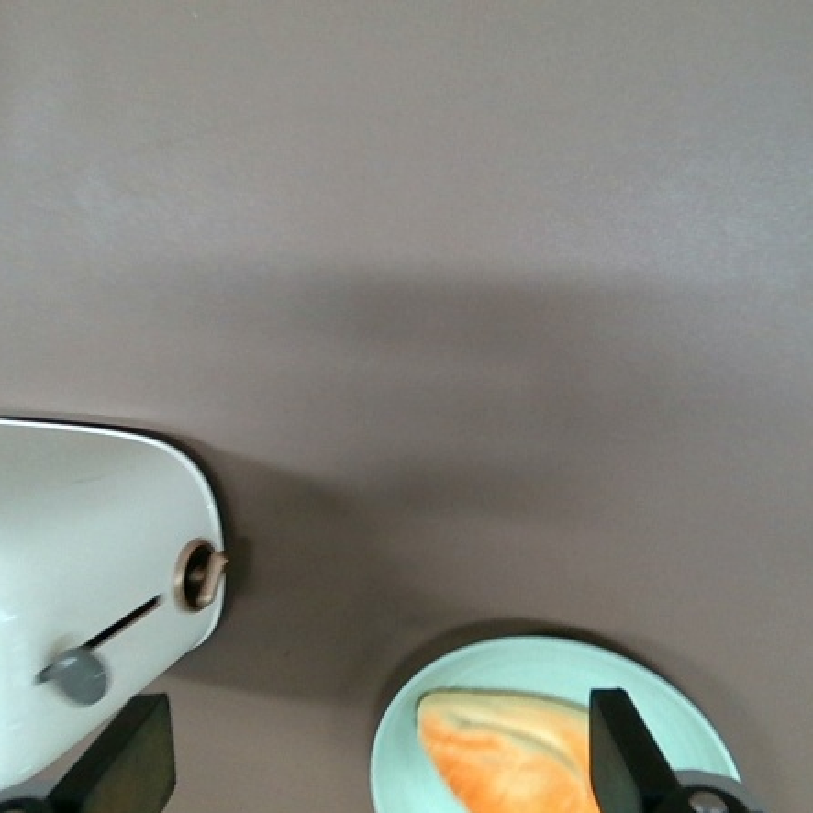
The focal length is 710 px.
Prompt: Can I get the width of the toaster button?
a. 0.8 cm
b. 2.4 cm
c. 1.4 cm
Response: b

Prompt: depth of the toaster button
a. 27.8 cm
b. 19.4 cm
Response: a

